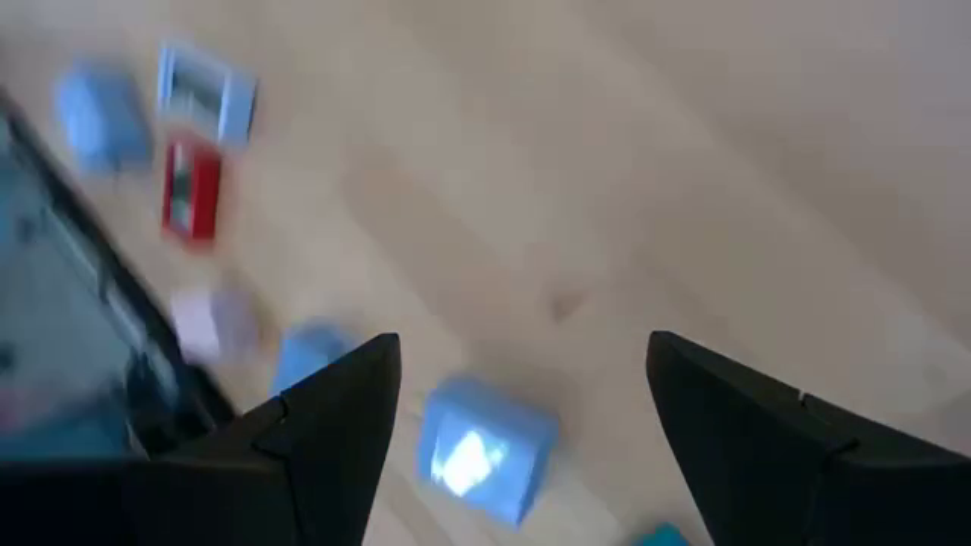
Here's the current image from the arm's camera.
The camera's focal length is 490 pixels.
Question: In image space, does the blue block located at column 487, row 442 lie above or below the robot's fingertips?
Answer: below

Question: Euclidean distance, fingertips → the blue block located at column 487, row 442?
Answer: 114 millimetres

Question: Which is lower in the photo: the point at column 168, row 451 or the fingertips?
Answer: the point at column 168, row 451

